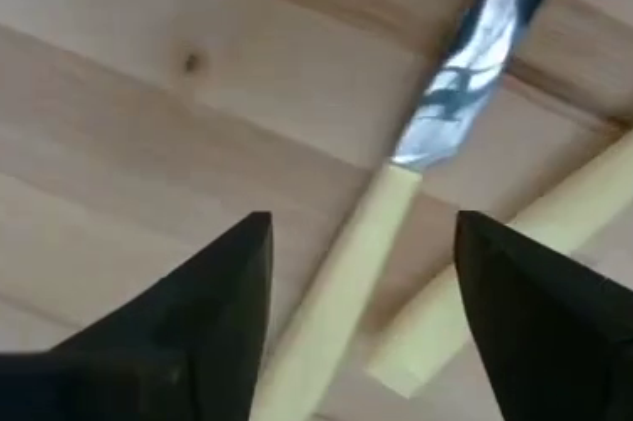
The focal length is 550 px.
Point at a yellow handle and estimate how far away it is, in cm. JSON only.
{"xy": [307, 357], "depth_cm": 17.7}
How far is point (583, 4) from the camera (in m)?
0.125
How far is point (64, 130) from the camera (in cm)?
14.8
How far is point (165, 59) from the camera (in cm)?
13.7
